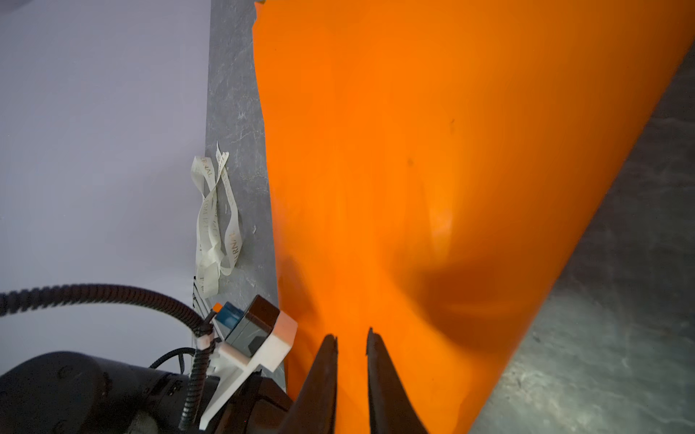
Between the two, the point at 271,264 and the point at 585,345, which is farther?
the point at 271,264

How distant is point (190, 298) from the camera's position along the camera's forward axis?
0.664m

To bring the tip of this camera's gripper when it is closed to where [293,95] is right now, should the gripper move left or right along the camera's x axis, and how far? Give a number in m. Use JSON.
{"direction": "left", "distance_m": 0.038}

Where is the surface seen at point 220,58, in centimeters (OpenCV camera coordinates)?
(-24.6, -26.5, 45.7)

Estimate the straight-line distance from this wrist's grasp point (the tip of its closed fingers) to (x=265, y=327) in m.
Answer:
0.120

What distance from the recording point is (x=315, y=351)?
0.220 m

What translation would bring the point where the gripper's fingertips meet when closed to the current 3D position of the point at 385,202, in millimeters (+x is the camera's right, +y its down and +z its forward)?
(17, -53, 16)

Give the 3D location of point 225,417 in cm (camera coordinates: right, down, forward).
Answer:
(-9.7, 15.0, 18.7)

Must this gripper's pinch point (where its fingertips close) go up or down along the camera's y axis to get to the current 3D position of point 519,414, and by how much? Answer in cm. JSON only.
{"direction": "down", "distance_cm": 4.6}

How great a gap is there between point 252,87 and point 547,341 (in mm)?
398

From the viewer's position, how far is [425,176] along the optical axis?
0.093 meters

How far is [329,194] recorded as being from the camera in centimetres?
14.8

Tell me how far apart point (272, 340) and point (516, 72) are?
207 mm

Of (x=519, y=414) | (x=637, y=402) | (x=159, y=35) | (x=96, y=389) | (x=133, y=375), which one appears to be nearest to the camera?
(x=637, y=402)

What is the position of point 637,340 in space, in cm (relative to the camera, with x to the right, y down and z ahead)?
(11.0, 4.7, 9.4)

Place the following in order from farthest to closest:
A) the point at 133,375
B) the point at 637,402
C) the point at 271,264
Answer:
the point at 271,264 → the point at 133,375 → the point at 637,402

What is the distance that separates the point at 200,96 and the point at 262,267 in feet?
1.385

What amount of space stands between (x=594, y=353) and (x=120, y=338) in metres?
0.842

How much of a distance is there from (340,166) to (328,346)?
82mm

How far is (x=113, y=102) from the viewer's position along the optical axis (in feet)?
1.531

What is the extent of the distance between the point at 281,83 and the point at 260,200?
0.197 m

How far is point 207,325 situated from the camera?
18.8 cm

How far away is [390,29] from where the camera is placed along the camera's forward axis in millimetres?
95

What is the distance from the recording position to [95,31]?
1.432ft

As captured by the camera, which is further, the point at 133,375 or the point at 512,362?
the point at 133,375

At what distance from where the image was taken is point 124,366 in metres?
0.186
